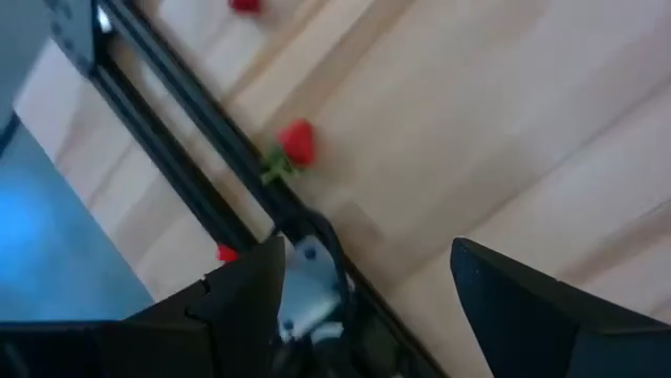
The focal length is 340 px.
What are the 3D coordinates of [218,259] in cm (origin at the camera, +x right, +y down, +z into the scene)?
(-10.6, 6.0, 30.0)

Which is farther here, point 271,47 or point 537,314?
point 271,47

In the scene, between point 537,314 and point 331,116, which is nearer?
point 537,314

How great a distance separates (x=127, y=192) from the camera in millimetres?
327

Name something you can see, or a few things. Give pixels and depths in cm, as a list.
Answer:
- black metal rail [190,158]: 29.8 cm

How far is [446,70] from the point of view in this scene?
23.3 centimetres

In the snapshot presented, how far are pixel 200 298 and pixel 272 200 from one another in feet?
0.679

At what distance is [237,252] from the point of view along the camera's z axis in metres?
0.279

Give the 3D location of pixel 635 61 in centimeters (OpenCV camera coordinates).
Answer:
(17.8, -7.8, 20.1)

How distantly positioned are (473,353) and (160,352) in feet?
0.852

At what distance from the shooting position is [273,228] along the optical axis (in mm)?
274

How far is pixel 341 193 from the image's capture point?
0.266 metres

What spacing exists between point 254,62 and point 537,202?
0.773ft

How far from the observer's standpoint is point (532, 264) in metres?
0.230

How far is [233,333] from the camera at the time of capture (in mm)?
67

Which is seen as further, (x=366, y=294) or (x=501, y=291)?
(x=366, y=294)

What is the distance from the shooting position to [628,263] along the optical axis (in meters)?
0.214

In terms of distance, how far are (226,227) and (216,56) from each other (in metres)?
0.143
